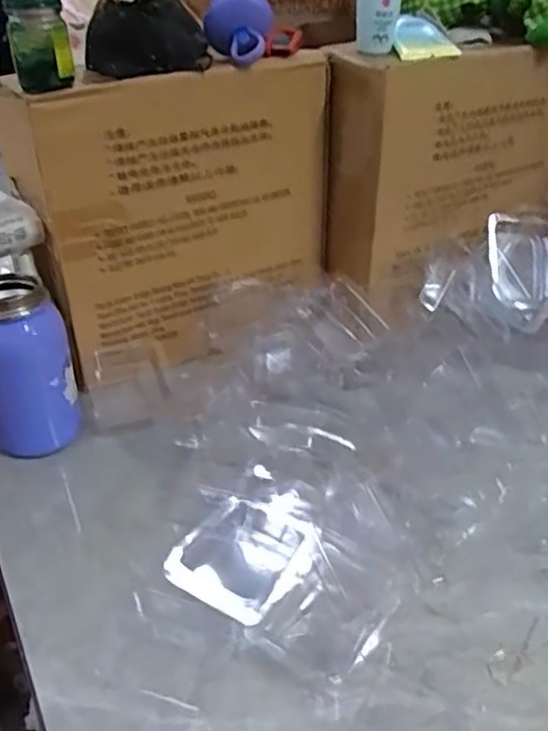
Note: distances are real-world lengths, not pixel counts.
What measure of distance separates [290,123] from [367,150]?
0.077 m

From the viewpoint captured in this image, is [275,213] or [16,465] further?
[275,213]

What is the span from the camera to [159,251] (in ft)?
2.031

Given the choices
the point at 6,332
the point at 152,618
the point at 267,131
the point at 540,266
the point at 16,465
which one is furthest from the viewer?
the point at 540,266

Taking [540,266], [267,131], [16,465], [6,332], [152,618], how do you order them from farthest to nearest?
[540,266] > [267,131] > [16,465] > [6,332] > [152,618]

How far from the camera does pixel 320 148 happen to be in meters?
0.663

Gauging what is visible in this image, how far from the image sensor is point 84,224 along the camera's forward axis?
22.42 inches

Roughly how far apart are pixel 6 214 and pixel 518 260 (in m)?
0.498

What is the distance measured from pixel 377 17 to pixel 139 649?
1.845 ft

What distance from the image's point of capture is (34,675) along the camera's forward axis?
40.1 centimetres

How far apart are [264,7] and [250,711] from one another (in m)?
0.565

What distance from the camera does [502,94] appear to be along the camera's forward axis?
673 mm

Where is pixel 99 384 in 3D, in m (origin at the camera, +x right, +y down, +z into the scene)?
(-0.169, 0.019, 0.643)

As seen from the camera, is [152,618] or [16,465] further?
[16,465]

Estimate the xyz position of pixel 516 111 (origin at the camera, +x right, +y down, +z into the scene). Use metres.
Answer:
(0.249, -0.261, 0.699)

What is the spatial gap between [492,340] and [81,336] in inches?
15.56

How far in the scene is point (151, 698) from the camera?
388 millimetres

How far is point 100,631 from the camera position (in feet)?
1.399

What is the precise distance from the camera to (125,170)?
574 millimetres

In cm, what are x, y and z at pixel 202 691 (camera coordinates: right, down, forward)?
(-4.2, 19.3, 39.3)

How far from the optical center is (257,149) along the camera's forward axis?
635mm

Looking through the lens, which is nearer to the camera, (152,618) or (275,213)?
(152,618)

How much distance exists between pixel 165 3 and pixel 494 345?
428 mm
